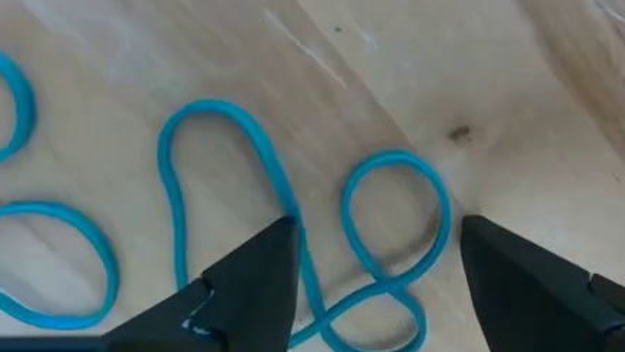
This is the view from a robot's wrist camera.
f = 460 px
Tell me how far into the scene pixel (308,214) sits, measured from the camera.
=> 10.2 cm
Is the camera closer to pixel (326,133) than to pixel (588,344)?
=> no
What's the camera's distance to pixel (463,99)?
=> 8.6 cm
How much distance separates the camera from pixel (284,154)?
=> 9.6 cm
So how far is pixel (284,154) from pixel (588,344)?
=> 6.2 cm
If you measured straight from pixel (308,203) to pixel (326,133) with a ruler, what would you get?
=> 1.7 cm
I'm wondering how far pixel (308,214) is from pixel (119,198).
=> 4.2 cm
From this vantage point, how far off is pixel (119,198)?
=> 10.6 cm
